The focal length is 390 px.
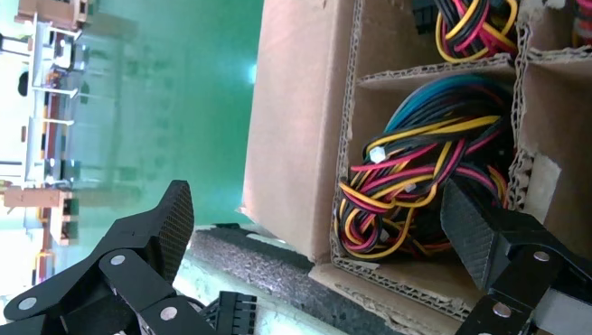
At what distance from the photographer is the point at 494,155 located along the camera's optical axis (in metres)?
0.16

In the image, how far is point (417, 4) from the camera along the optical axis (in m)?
0.20

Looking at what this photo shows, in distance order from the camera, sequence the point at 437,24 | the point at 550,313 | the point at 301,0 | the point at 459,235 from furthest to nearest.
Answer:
1. the point at 301,0
2. the point at 437,24
3. the point at 459,235
4. the point at 550,313

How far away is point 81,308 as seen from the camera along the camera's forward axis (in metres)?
0.10

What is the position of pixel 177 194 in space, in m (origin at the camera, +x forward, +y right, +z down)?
(0.143, -0.043, 0.010)

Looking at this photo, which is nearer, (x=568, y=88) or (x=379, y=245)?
(x=568, y=88)

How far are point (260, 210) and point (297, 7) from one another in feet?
0.46

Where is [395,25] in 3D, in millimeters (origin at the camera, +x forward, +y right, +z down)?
(213, 53, -76)

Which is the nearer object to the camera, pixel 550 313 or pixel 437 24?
pixel 550 313

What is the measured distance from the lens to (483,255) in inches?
4.94

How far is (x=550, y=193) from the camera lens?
0.15 meters

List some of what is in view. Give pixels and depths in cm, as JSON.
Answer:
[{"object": "power supply", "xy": [421, 175], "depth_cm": 16.7}]

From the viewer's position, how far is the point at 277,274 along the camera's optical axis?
323mm

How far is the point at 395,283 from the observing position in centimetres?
17.7

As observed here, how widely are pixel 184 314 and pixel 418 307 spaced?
0.11 metres

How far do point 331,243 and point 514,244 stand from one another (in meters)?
0.11

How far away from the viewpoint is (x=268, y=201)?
272 mm
